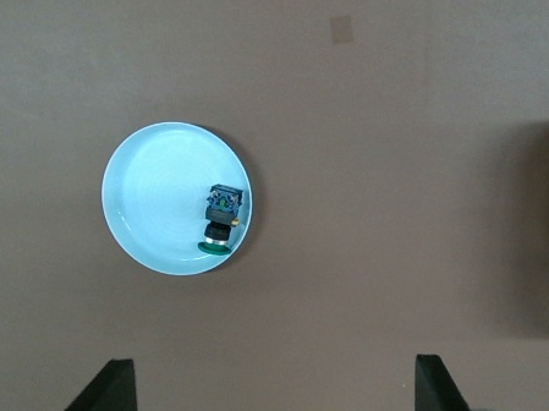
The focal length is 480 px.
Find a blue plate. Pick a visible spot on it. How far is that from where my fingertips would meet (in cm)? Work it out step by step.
Where the fingertips would meet: pixel (278, 365), depth ~ 16.4 cm
Blue plate: pixel (162, 174), depth ~ 57.5 cm
Ahead = object depth - fingertip depth = 57.5 - 16.4 = 41.1 cm
Right of the fingertips ~ -16.7 cm
Down from the fingertips ~ -7.7 cm
Distance = sqrt(ahead**2 + right**2 + down**2) = sqrt(41.1**2 + (-16.7)**2 + (-7.7)**2) = 45.0 cm
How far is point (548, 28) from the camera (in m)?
0.50
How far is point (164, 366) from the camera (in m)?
0.62
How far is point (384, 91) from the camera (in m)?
0.53
